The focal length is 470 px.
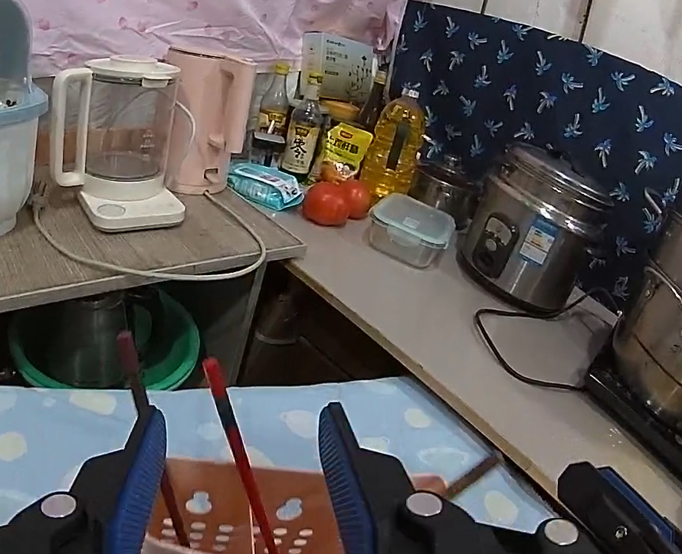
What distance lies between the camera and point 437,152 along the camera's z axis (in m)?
1.236

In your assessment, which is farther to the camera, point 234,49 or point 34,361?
point 234,49

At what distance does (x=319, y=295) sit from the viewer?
2.299ft

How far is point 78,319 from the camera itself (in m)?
0.646

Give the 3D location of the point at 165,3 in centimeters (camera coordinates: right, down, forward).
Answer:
(-29.3, -50.8, 71.7)

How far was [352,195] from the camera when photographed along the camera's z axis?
916 millimetres

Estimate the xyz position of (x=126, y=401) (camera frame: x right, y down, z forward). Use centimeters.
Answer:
(-21.1, 12.6, 42.6)

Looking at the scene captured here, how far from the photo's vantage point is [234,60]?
653 mm

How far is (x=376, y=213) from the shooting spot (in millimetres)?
828

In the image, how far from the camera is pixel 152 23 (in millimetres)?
725

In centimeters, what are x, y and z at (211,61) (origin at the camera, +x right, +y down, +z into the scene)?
(-18.7, -33.7, 65.8)

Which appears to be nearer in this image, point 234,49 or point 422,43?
point 234,49

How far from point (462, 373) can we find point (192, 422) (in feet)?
1.158

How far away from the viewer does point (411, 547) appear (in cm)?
7.2

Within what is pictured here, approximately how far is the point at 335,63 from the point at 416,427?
0.909 metres

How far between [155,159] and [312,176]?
18.42 inches

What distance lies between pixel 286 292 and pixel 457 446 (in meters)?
0.459

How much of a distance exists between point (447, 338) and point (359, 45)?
85.1 centimetres

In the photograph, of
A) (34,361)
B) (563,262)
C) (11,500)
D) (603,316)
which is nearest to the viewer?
(11,500)

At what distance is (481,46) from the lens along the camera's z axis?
3.398 feet

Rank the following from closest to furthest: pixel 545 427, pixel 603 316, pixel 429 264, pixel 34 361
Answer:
pixel 545 427 → pixel 34 361 → pixel 429 264 → pixel 603 316

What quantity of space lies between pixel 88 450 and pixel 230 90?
1.830 ft

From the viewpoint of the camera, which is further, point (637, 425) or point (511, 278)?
point (511, 278)
